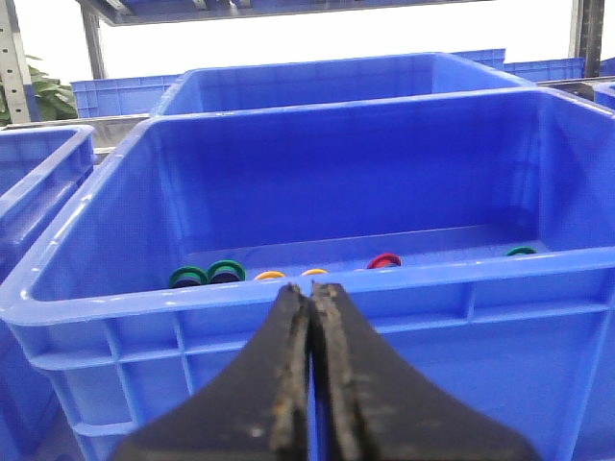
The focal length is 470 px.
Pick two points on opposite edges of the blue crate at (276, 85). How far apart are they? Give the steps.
Real span: about 42.8 cm
Edges: (165, 93), (494, 69)
Span in pixels = sqrt((494 - 165)^2 + (93 - 69)^2) = 330 px
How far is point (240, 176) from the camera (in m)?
0.51
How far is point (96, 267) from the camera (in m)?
0.30
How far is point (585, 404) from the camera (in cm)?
25.5
